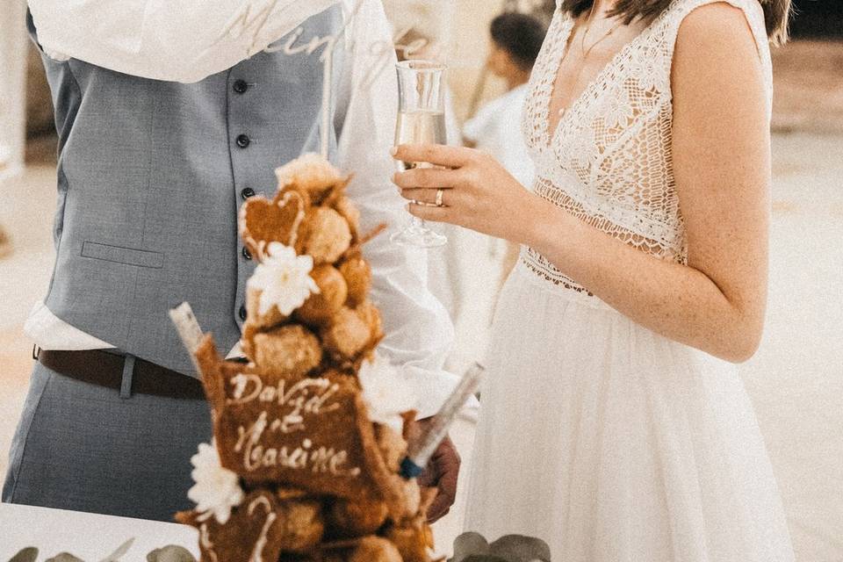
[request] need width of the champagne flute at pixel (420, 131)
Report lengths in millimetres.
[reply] About 50 mm.
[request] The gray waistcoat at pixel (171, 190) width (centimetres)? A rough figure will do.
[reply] About 50 cm.
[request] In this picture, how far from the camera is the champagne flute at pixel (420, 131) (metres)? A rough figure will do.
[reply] About 1.50 m.
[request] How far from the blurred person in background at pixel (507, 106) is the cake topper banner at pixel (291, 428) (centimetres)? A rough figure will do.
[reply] About 320 cm.
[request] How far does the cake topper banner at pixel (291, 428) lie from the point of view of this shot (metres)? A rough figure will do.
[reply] About 1.25 m.
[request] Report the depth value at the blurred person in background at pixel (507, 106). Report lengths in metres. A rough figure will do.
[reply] About 4.37 m.
